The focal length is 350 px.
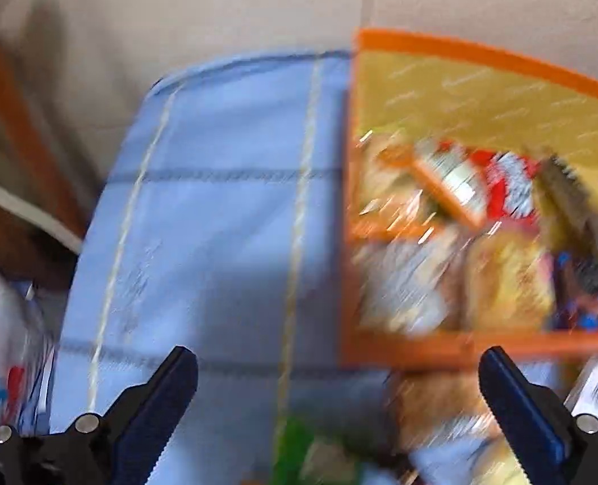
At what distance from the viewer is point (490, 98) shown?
24.8cm

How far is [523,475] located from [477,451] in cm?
4.5

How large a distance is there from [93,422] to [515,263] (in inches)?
8.67

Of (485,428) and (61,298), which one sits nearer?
(485,428)

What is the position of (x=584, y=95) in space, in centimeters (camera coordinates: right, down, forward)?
(24.7, -13.6, 21.2)

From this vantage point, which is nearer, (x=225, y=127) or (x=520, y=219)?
(x=520, y=219)

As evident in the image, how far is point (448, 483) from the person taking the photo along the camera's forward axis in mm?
186

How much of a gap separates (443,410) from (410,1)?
343 millimetres

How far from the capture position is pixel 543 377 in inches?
8.19

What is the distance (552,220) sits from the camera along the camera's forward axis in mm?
244

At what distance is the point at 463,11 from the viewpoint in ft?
0.835

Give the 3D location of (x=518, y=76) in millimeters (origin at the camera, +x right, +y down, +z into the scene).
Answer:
(174, -139, 220)

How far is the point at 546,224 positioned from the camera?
0.245 meters

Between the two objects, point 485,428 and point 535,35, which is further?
point 535,35

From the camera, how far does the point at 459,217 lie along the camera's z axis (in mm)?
207

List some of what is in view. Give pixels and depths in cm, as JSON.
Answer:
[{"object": "green packet", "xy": [318, 465], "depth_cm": 18.3}, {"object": "light blue cloth", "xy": [216, 244], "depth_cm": 27.8}]

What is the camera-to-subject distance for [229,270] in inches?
10.55

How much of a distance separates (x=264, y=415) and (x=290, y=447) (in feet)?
0.107
